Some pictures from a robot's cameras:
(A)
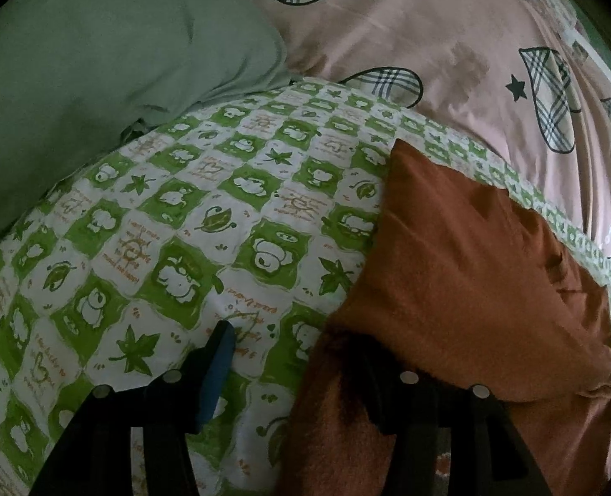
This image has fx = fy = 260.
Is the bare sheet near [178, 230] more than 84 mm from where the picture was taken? Yep
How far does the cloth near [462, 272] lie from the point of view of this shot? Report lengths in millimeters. 147
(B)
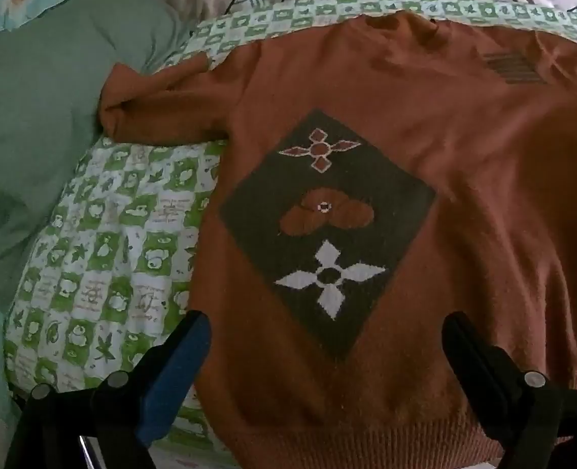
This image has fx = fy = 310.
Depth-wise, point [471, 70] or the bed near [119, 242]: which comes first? bed near [119, 242]
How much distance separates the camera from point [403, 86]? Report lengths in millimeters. 318
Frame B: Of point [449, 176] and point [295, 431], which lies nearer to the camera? point [295, 431]
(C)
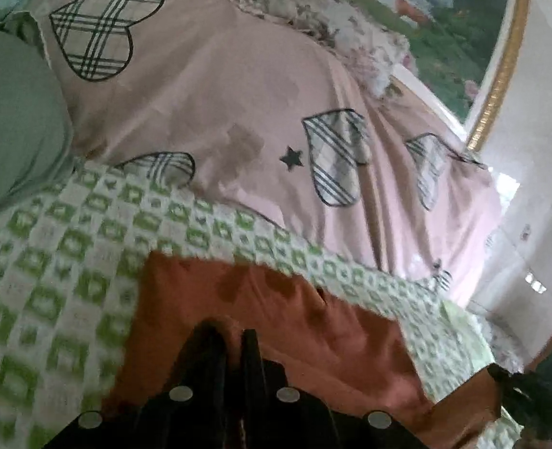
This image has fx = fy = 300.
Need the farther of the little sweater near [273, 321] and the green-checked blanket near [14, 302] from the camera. little sweater
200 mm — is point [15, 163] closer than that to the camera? Nope
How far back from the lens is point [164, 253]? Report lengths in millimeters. 351
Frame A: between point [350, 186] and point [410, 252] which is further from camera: point [350, 186]
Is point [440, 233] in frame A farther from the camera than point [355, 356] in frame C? Nope
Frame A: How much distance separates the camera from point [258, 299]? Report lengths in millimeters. 129
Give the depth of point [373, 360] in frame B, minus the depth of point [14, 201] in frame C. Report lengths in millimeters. -106
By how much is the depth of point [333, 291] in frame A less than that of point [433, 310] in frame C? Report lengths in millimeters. 588
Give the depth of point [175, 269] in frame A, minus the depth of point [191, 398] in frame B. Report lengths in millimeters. -57
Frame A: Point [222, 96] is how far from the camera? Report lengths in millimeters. 269
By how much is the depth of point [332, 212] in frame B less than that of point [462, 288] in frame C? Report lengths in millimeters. 659
